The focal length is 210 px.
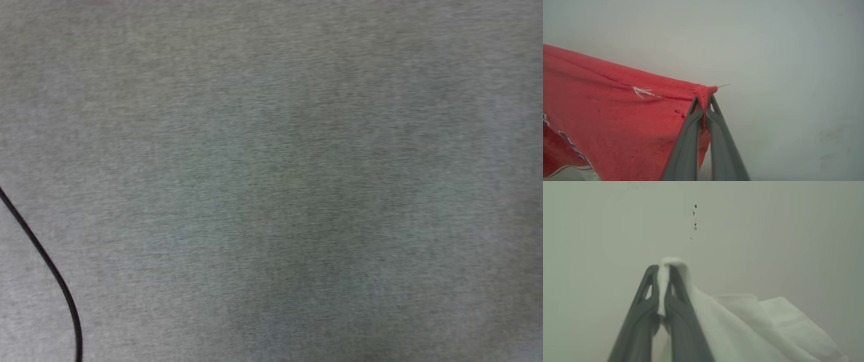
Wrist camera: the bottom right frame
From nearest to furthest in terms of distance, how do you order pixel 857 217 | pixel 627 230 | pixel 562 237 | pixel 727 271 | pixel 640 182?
pixel 562 237 → pixel 627 230 → pixel 727 271 → pixel 640 182 → pixel 857 217

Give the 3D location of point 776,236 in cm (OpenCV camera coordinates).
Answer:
(11.1, -5.4, 34.6)

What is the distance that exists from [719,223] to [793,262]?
0.129 m

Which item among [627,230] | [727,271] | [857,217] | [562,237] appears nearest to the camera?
[562,237]

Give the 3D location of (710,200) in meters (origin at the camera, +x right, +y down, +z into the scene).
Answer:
(0.013, -0.122, 0.368)

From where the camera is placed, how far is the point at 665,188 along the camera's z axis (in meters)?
0.377

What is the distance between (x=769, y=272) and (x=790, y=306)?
0.211ft

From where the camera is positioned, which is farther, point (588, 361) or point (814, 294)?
point (814, 294)

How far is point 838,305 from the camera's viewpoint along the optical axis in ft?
1.249

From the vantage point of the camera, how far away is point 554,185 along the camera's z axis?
10.17 inches

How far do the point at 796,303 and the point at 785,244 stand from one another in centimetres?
9.2

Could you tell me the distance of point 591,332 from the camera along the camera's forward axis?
0.838 feet

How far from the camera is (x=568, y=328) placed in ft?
0.807

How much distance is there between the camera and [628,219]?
0.966ft

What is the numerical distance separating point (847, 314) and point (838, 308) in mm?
21

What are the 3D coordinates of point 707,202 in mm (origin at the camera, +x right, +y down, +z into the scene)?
(8, -121, 371)

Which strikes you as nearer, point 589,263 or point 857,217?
point 589,263

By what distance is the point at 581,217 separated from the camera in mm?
250

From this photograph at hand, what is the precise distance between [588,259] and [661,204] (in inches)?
6.52

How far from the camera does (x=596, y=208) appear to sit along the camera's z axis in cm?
27.2

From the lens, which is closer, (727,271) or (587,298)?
(587,298)

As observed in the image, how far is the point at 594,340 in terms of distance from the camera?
257 mm

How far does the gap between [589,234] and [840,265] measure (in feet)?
1.290
